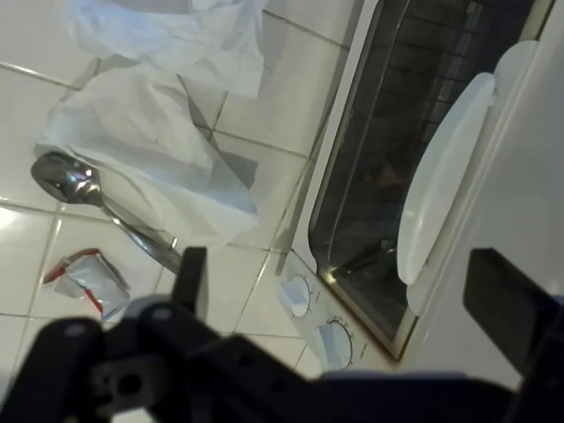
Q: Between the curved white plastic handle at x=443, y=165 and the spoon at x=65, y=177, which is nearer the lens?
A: Going with the curved white plastic handle.
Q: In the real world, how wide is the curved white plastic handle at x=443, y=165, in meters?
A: Just about 0.027 meters.
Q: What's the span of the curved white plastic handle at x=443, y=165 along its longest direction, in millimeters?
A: 140 millimeters end to end.
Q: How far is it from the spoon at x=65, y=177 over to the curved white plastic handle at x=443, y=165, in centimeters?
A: roughly 28.4 centimeters
